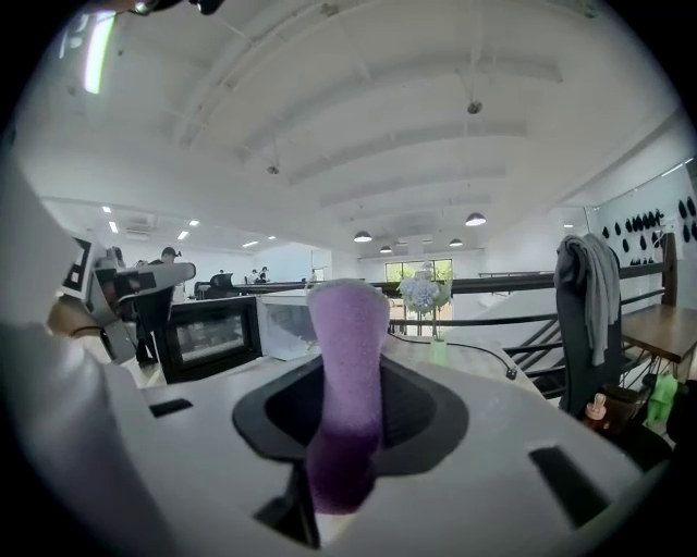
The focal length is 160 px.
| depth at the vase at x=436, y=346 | 37.8cm |
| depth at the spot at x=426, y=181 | 375.2cm |
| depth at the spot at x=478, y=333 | 65.8cm |
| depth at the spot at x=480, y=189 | 360.9cm |
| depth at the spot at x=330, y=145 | 280.6cm |
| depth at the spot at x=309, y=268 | 628.0cm |
